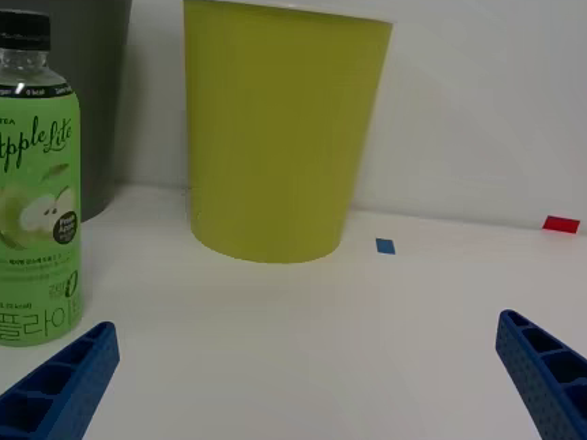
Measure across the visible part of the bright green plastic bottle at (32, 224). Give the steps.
True size ≈ 20.6 cm
Edges: (32, 12), (32, 345)
Size in the image = 345 − 12 = 333 px
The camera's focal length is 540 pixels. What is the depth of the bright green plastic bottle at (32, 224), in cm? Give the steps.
Distance = focal length × true size ÷ size in the image = 540 × 20.6 ÷ 333 = 33.4 cm
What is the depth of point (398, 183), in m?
0.66
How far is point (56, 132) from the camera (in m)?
0.31
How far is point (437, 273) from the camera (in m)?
0.52
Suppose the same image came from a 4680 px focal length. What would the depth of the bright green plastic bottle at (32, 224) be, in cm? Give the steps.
Distance = focal length × true size ÷ size in the image = 4680 × 20.6 ÷ 333 = 289.5 cm
